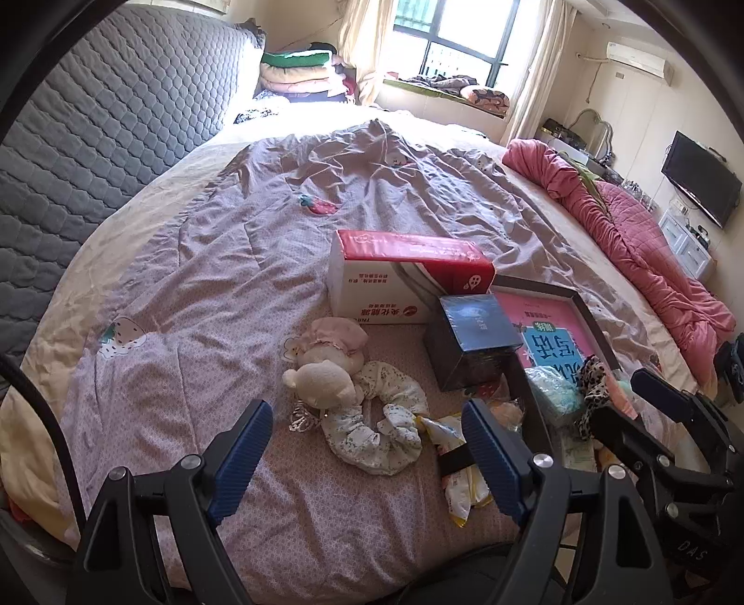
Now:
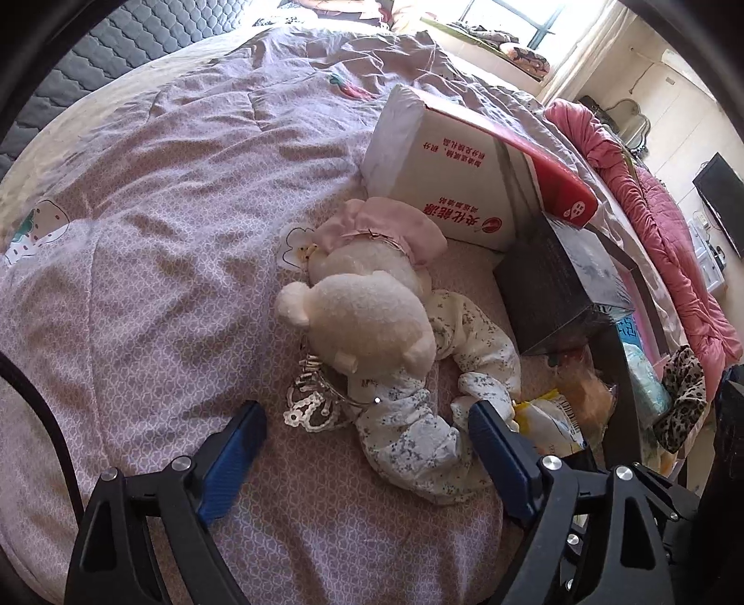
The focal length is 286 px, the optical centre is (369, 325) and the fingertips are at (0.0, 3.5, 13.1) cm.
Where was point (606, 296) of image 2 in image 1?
[484, 342]
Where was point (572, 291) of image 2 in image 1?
[454, 346]
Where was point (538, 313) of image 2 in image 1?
[443, 362]
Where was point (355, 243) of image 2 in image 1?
[315, 347]
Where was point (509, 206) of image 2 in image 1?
[417, 297]
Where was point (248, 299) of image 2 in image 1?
[268, 377]
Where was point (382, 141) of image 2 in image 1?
[332, 271]
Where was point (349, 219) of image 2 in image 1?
[313, 334]
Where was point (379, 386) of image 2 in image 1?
[336, 414]
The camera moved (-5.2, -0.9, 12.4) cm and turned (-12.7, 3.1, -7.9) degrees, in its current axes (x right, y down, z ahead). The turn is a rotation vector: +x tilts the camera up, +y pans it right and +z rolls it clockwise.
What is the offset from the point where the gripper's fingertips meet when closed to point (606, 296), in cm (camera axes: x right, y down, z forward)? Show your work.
Same point in image 1: (484, 342)
Lens distortion: too large to triangulate
Estimated depth ≈ 13.0 cm
Right of the camera ≈ 14.6 cm
Down from the camera ≈ -1.8 cm
Offset = (right, down, depth) − fingertips = (14.6, -1.8, 13.0) − (0.0, 3.5, 13.1) = (14.6, -5.3, -0.1) cm
Would closing now pinch that exact spot? no
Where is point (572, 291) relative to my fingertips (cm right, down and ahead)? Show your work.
Same point in image 1: (454, 346)
Lens distortion: too large to triangulate
Estimated depth ≈ 13.4 cm
Right of the camera ≈ 11.7 cm
Down from the camera ≈ -2.0 cm
Offset = (right, down, depth) − fingertips = (11.7, -2.0, 13.4) − (0.0, 3.5, 13.1) = (11.7, -5.5, 0.3) cm
Would closing now pinch that exact spot? no
